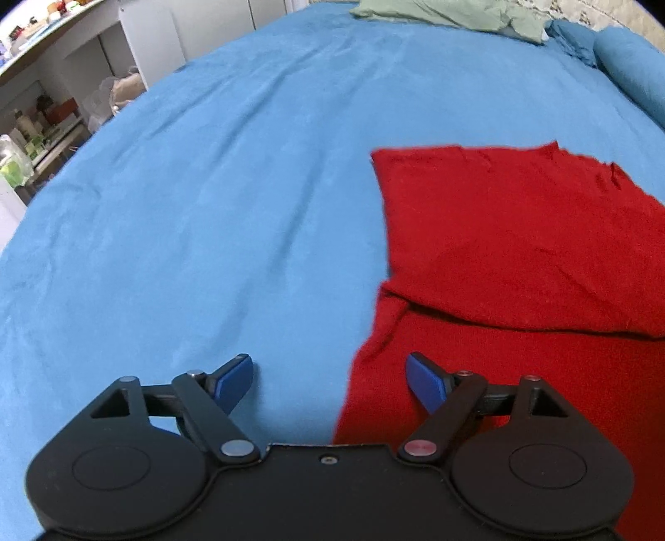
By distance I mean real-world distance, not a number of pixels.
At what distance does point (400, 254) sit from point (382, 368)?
0.220ft

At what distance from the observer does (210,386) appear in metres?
0.100

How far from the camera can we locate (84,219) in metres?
0.236

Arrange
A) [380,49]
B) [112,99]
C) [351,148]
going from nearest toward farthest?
1. [351,148]
2. [380,49]
3. [112,99]

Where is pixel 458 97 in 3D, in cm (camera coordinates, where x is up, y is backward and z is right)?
(23.9, -31.4, 16.1)

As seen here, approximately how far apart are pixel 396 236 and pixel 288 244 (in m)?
0.070

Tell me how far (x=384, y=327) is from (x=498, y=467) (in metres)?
0.109

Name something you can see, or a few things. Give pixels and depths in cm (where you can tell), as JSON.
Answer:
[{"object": "blue bed sheet", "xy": [216, 199], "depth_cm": 23.2}, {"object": "red knitted garment", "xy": [511, 232], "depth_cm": 17.4}, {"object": "green pillow", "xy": [449, 15]}]

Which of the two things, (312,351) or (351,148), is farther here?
(351,148)

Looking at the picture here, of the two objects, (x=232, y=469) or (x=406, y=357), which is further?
(x=406, y=357)

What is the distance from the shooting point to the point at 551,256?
0.524ft

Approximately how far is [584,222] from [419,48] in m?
0.508

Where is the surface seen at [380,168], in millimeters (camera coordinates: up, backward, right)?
(92, -229, 38)

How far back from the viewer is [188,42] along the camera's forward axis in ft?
2.079

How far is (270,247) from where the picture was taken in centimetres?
19.9

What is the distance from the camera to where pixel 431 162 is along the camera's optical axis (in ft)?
0.737

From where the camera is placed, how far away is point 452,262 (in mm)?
167

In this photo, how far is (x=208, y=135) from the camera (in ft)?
0.970
